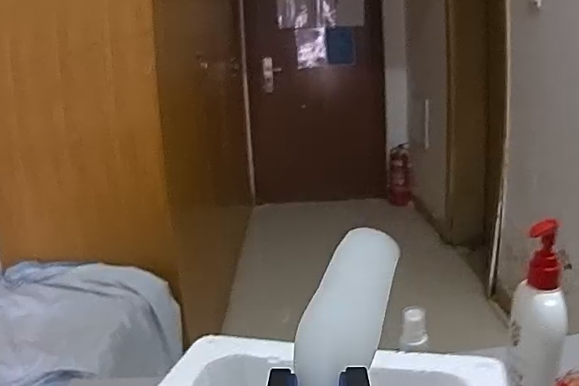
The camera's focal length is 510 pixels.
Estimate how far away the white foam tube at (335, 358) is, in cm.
14.0
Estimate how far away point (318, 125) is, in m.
3.782
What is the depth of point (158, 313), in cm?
132.7
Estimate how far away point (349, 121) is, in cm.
378.5
